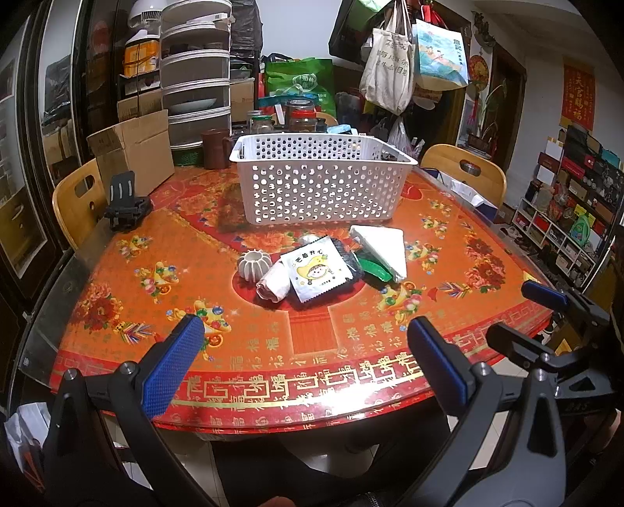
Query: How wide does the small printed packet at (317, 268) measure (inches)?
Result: 2.5 in.
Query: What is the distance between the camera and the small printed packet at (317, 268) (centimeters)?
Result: 27.2 cm.
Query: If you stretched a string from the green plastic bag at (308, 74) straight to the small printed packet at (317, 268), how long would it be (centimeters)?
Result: 117.3 cm.
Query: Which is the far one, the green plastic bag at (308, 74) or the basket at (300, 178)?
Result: The green plastic bag.
